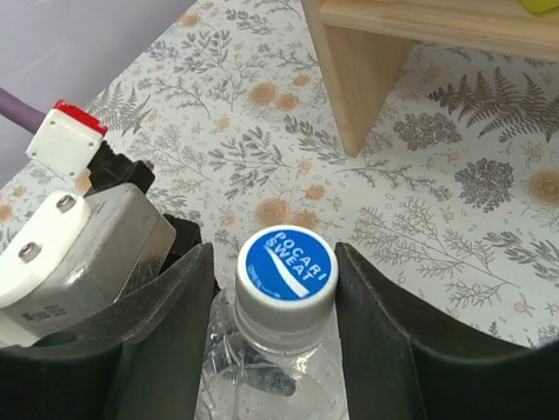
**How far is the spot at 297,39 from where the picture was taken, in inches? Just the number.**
25.5

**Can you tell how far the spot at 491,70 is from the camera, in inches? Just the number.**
21.2

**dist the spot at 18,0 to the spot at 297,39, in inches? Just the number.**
14.8

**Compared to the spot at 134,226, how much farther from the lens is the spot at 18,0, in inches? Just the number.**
18.0

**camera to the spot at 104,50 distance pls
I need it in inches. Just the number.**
28.4

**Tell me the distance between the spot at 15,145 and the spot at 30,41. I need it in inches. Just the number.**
6.2

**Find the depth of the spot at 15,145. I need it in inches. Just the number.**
27.2

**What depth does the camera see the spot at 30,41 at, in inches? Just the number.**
24.9

